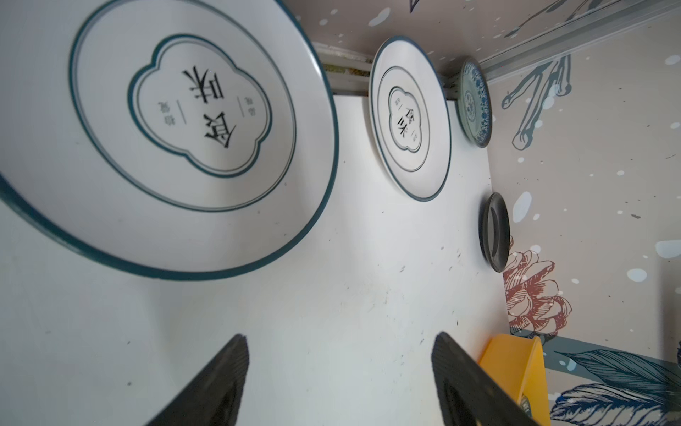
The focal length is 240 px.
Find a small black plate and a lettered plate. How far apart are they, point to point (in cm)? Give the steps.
Small black plate: pixel (497, 246), depth ≈ 51.0 cm
Lettered plate: pixel (408, 104), depth ≈ 29.7 cm
Offset across the image ≈ 32.0 cm
Depth offset = 51.0 - 29.7 = 21.3 cm
Distance = √(offset across the image² + depth offset²) = √(32.0² + 21.3²) = 38.4 cm
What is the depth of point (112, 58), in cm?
11.1
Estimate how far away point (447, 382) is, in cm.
8.3
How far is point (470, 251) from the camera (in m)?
0.430
